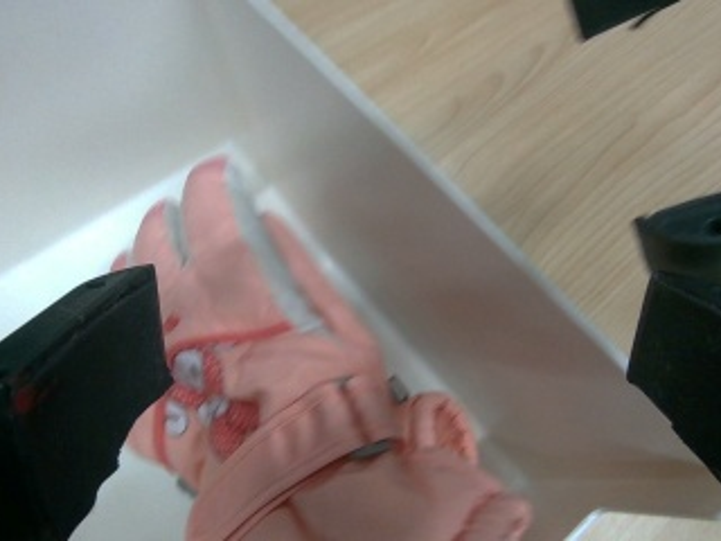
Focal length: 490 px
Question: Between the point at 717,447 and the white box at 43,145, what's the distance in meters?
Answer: approx 0.284 metres

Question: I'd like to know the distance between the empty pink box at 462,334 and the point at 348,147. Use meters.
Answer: I don't see the empty pink box anywhere in the frame.

